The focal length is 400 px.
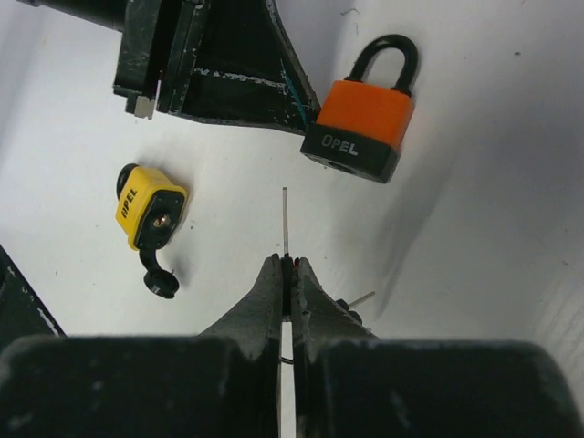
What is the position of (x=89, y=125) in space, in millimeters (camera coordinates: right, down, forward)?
(-174, -80, 338)

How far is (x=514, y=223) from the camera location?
0.169 metres

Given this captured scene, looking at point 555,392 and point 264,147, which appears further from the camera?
point 264,147

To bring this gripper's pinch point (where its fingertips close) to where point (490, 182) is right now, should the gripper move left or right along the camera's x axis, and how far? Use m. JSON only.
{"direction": "right", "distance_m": 0.090}

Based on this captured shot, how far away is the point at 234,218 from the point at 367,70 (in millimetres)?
115

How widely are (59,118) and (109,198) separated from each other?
11.5 cm

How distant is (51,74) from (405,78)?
1.145 ft

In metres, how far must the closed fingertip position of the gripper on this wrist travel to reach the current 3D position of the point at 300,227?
0.074

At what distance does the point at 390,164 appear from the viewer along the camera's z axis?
18.8 centimetres

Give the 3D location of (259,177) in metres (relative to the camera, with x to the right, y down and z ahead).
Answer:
(-0.020, -0.025, 0.240)

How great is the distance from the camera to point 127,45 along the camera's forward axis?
13.8 cm

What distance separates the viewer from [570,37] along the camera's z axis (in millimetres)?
165

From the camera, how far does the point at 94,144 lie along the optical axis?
33.1 centimetres

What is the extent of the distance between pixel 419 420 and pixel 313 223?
0.620ft

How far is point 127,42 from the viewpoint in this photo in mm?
138

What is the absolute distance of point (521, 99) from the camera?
0.564 feet

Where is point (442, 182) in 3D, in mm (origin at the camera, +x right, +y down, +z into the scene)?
(71, -17, 186)

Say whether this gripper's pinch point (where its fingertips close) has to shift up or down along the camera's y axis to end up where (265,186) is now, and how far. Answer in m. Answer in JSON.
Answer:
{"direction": "up", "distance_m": 0.037}

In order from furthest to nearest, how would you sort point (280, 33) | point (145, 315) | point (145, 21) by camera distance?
point (145, 315) → point (280, 33) → point (145, 21)

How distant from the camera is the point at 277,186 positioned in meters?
0.233

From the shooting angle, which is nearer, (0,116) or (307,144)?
(307,144)

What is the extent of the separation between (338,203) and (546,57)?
114mm

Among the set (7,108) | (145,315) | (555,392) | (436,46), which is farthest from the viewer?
(7,108)

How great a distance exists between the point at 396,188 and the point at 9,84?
44.0cm

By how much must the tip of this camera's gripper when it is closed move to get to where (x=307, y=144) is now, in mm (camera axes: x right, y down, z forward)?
(9, -55, 49)

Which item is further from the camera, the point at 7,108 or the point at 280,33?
the point at 7,108

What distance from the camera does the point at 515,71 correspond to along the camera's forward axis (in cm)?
17.4
